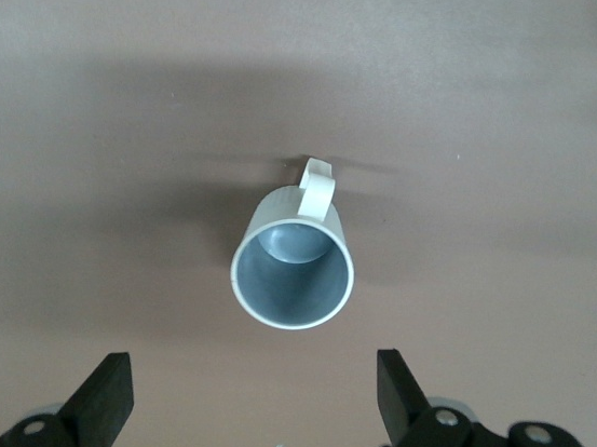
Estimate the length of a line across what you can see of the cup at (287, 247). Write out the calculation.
Physical size ≈ 7.5 cm
Opposite edges: (232, 260), (342, 236)
Size in pixels = √((342 − 232)² + (260 − 236)²) = 113 px
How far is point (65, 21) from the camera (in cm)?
32.3
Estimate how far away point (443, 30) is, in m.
0.306
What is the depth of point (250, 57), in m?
0.322
